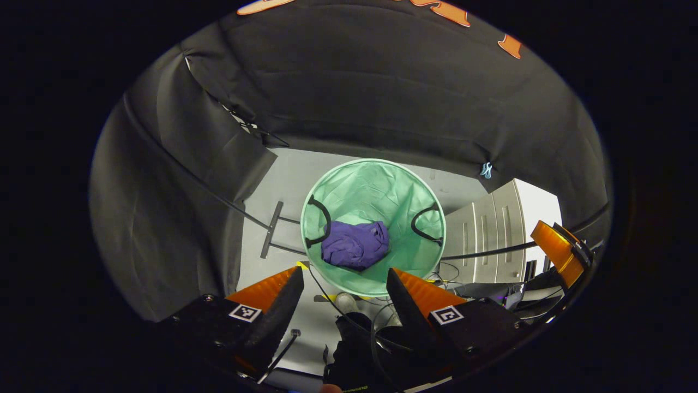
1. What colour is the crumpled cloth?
The crumpled cloth is purple.
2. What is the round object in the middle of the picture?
A laundry hamper
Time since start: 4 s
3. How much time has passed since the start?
4 seconds have passed since the start.
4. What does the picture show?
A wrist or gripper camera looks down past two black and orange jaws at an open mint green hamper with a purple cloth inside, on a grey floor surrounded by black fabric.
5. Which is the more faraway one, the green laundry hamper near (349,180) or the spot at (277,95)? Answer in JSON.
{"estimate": "spot at (277,95)"}
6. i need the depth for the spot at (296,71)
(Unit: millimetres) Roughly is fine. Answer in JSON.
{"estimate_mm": 479}
